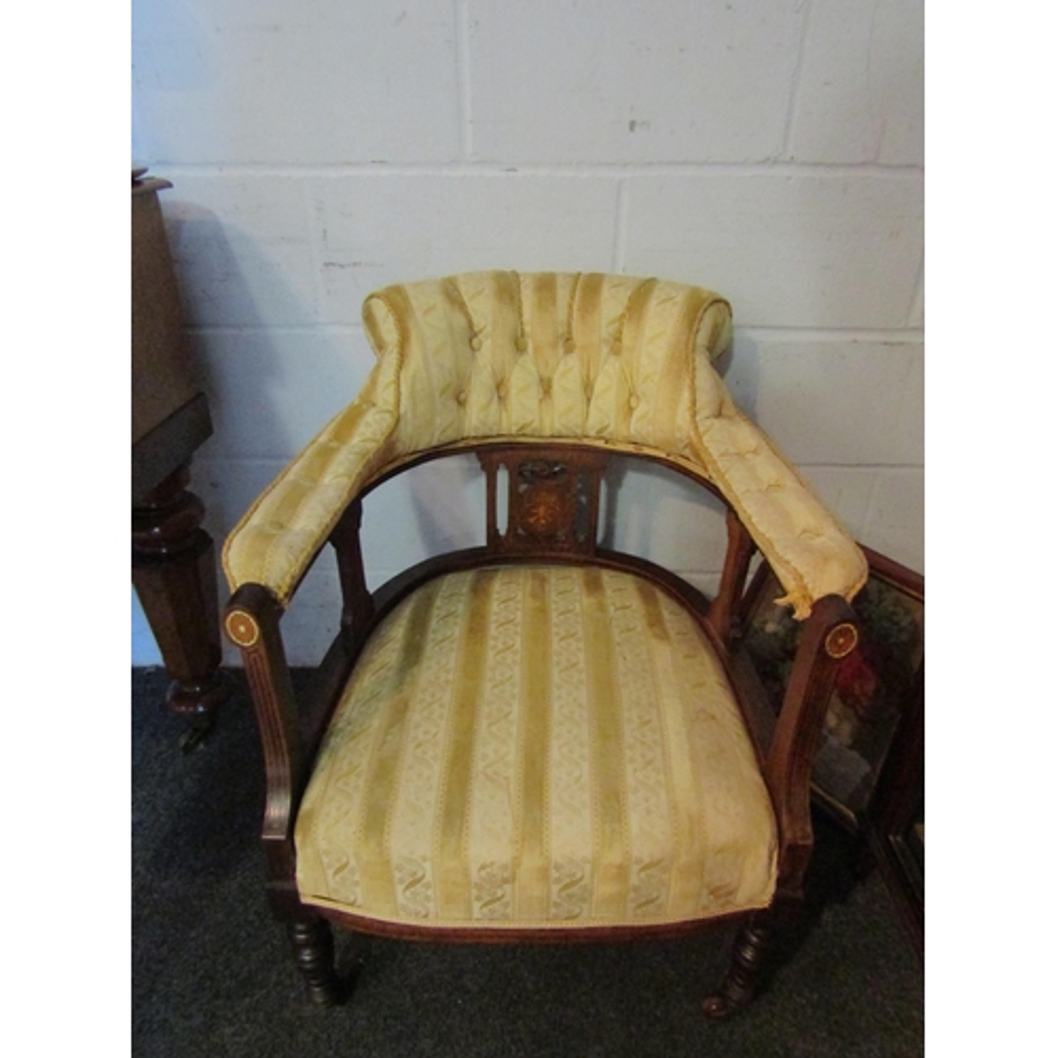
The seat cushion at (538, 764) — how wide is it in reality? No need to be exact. ~45 centimeters.
